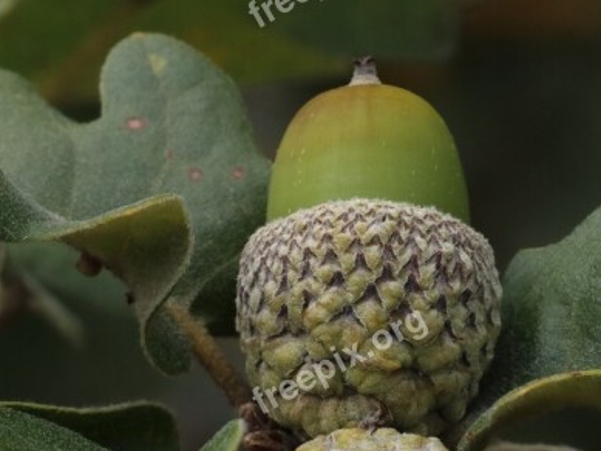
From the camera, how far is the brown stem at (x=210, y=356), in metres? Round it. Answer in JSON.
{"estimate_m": 0.17}

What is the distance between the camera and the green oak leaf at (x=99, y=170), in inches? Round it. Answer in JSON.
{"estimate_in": 7}

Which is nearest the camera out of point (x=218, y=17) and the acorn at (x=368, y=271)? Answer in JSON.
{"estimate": "acorn at (x=368, y=271)"}

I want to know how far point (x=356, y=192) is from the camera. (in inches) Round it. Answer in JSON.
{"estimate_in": 6}

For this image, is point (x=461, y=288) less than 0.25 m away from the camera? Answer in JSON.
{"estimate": true}

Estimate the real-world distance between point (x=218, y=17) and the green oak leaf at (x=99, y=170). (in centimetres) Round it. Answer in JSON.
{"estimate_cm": 6}

